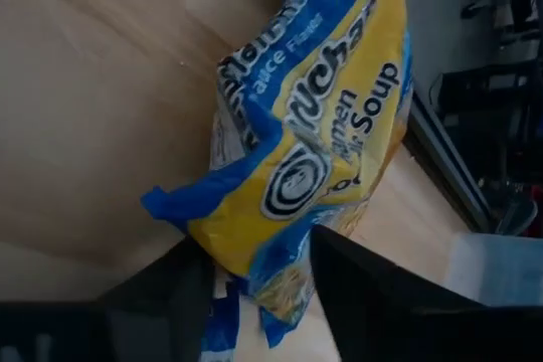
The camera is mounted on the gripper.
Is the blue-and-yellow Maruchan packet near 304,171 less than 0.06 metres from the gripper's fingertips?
Yes.
